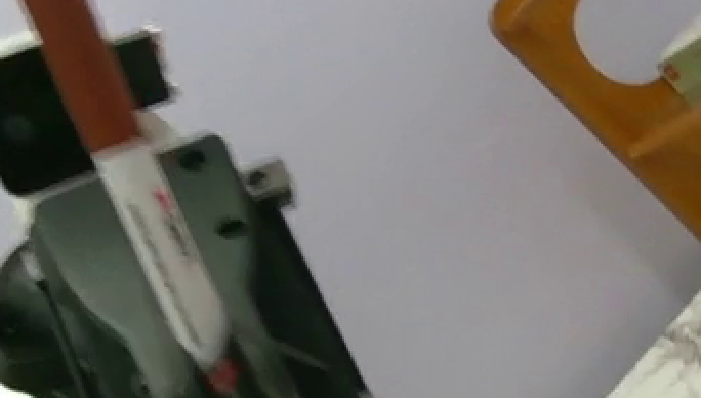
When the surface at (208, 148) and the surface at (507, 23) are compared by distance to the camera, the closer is the surface at (208, 148).
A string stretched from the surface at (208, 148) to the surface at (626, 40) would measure 663 mm.
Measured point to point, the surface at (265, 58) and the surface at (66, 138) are 545 mm apart.
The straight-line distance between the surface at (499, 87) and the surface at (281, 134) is 202 mm.
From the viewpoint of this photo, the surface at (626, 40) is 834 mm away.
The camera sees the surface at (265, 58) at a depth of 817 mm.
